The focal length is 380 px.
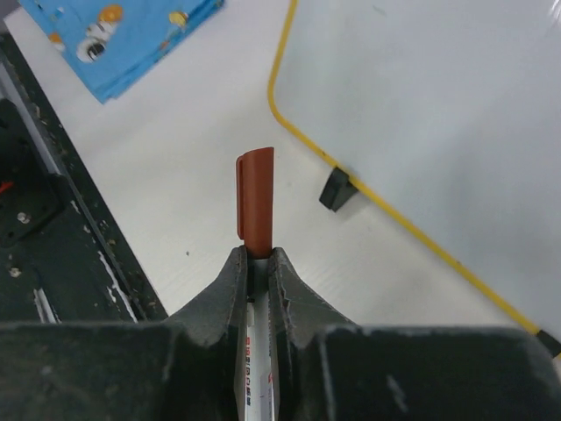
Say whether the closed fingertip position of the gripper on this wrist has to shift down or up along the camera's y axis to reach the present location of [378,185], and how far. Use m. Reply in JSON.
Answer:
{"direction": "up", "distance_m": 0.035}

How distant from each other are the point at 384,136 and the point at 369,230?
0.075 metres

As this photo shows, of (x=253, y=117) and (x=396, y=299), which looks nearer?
(x=396, y=299)

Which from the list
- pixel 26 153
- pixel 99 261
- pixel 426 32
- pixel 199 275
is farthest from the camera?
pixel 26 153

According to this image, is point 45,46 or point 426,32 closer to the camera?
point 426,32

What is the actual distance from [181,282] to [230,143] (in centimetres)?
13.4

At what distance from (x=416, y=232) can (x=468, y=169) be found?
0.179ft

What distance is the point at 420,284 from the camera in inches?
10.55

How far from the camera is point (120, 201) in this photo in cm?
35.2

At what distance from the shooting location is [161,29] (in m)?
0.426

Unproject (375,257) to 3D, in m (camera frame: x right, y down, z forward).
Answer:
(0.070, 0.034, 0.282)

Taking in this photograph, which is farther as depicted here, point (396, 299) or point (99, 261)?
point (99, 261)

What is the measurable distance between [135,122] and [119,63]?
0.295ft

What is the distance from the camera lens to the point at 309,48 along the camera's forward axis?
0.272 metres

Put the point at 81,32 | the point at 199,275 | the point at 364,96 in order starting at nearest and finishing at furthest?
the point at 364,96 → the point at 199,275 → the point at 81,32

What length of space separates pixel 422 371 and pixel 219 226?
29.3cm

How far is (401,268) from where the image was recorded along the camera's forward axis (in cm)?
27.5

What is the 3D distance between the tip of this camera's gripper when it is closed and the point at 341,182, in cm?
13.7

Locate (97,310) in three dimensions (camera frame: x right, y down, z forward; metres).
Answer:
(-0.154, 0.084, 0.310)

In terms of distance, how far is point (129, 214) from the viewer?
34.5 centimetres

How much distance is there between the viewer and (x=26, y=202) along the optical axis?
1.192 feet

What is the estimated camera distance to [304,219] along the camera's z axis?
30.6 centimetres

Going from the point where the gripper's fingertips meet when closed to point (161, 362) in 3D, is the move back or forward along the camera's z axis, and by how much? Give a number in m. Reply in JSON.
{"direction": "back", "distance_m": 0.117}

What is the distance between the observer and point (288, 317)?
0.080m

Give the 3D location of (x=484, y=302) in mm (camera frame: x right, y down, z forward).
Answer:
(135, 61, 255)

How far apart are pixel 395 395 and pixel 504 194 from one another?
212 millimetres

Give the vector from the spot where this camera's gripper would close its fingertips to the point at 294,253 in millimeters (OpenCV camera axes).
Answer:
(19, 16, 148)
